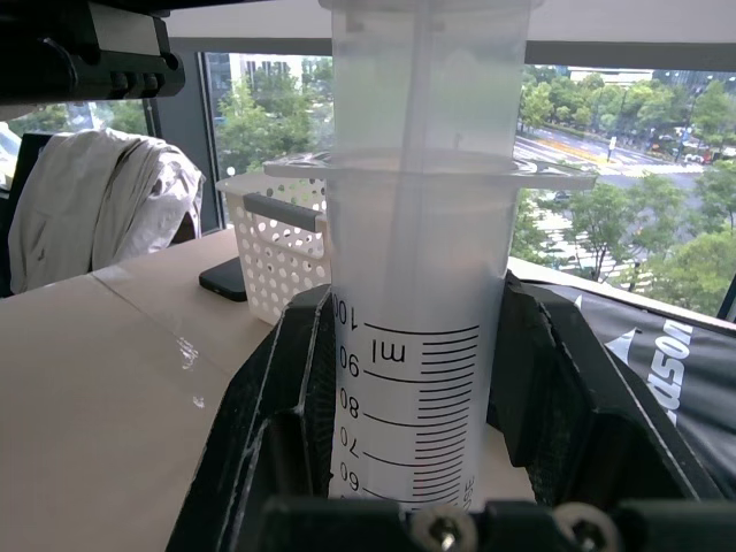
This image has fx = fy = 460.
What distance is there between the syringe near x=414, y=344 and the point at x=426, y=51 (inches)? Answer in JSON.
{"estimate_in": 2.0}
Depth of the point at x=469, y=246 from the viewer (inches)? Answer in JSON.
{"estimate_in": 3.1}
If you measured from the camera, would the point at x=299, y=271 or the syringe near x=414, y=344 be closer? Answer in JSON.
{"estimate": "syringe near x=414, y=344"}
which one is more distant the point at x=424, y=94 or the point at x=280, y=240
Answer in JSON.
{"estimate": "point at x=280, y=240"}
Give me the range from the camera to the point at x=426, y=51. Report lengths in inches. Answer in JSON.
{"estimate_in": 2.9}
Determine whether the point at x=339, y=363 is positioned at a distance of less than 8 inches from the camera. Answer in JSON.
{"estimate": true}
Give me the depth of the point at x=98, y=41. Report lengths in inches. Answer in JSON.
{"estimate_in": 3.2}
